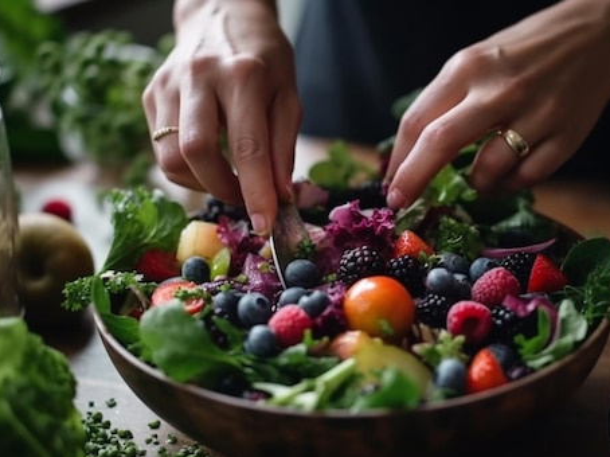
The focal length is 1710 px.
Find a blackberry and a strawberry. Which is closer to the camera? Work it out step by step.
Blackberry: pixel (221, 210), depth ≈ 92.4 cm
Strawberry: pixel (172, 293), depth ≈ 82.3 cm
Comparison: 82.3 < 92.4
Closer: strawberry
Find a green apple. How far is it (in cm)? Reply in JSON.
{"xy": [50, 268], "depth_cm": 95.4}
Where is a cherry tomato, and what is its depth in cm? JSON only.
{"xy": [379, 307], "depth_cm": 79.2}
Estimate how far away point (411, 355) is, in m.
0.783
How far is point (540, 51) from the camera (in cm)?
90.5
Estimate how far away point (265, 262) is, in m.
0.863
